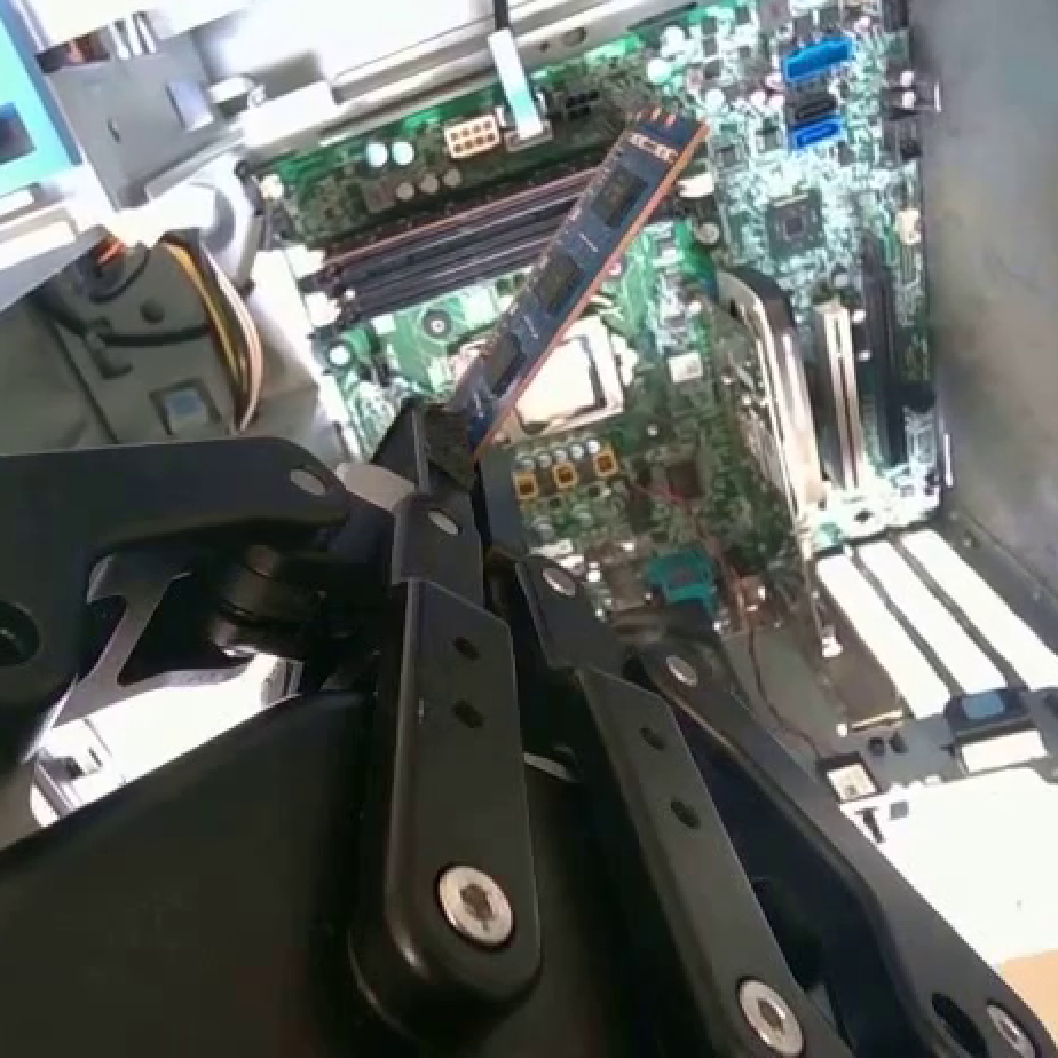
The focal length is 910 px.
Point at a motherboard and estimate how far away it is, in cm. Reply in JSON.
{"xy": [731, 392], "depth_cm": 36.5}
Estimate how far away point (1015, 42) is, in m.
0.270
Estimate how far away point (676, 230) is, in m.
0.360
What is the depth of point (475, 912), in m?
0.062
